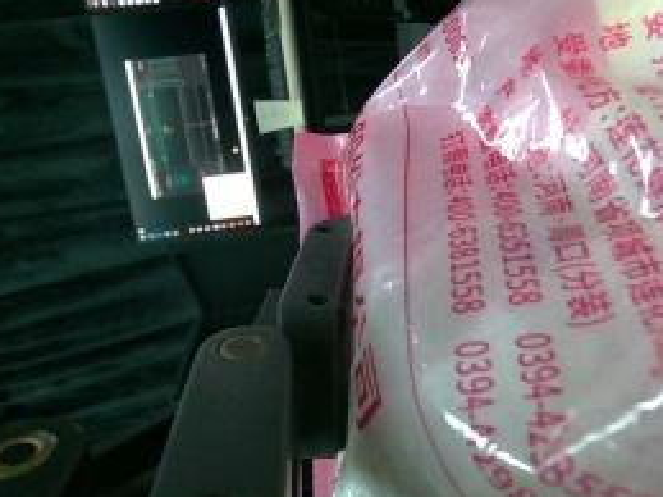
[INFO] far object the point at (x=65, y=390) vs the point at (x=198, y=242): point at (x=65, y=390)
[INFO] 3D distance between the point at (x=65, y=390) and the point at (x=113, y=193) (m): 0.98
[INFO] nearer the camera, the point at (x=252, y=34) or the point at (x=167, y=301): point at (x=252, y=34)
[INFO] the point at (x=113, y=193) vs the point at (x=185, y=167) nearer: point at (x=185, y=167)
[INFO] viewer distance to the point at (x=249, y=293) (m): 2.43
